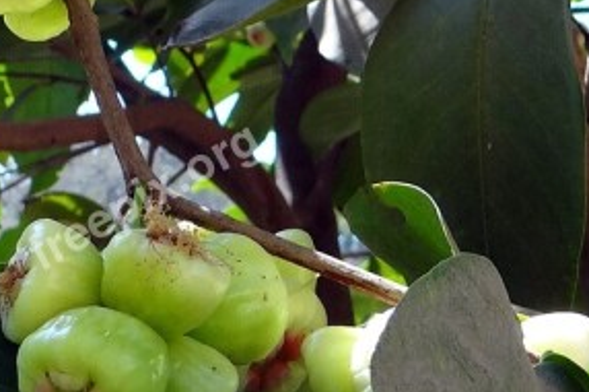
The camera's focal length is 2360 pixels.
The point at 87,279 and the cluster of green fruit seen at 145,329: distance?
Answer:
approx. 0.035 m
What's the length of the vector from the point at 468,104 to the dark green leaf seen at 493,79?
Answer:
approx. 0.013 m
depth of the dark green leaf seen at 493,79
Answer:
approx. 0.762 m
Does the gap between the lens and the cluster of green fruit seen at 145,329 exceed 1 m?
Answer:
no
